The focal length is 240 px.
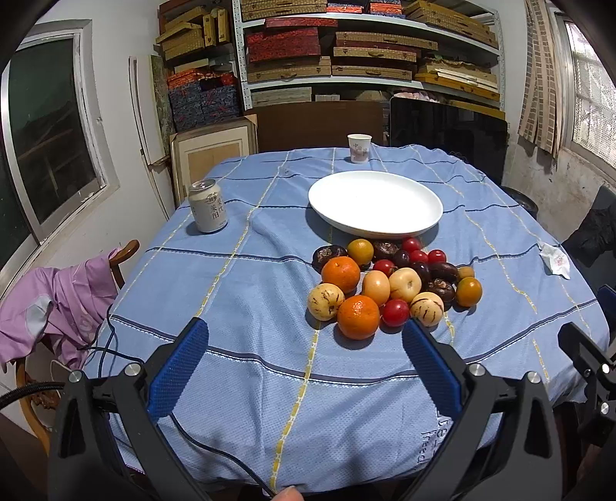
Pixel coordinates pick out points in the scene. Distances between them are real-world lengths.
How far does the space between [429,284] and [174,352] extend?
0.278 metres

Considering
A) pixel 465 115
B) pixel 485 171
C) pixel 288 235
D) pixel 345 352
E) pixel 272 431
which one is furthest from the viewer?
pixel 485 171

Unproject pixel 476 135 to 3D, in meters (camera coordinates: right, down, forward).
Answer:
(1.207, -0.830, 1.176)

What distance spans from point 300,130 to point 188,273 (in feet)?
4.357

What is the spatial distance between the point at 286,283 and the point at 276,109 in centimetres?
139.2

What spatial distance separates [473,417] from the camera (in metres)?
0.041

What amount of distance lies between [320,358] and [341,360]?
0.022 m

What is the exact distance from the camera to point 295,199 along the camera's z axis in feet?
1.639

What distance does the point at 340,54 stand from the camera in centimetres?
104.9

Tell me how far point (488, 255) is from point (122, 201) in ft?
5.308

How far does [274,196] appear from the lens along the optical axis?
0.519m

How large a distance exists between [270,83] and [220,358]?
1552 millimetres

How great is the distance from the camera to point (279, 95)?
1.288m

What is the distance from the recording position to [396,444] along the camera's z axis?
13.6cm

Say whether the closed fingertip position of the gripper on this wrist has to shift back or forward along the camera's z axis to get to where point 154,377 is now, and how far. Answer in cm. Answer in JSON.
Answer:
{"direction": "back", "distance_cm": 7.0}

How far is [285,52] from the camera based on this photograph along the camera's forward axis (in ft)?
3.295

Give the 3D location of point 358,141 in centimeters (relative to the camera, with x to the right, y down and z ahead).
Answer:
(15.6, -32.5, 61.8)

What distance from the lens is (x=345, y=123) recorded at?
1329 millimetres

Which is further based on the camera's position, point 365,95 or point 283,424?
point 365,95

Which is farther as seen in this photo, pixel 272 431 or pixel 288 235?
pixel 288 235

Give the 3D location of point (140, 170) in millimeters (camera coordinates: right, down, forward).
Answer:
(-1055, -540, 1189)

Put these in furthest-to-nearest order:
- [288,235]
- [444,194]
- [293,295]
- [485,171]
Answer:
[485,171] → [444,194] → [288,235] → [293,295]

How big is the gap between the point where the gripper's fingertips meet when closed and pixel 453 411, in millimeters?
93

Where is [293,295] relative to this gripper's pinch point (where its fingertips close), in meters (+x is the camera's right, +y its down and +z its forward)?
(-0.013, 0.017, 0.161)

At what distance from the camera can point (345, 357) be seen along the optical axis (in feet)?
0.719

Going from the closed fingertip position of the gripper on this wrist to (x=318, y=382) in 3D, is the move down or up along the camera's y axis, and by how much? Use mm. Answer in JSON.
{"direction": "down", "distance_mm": 86}
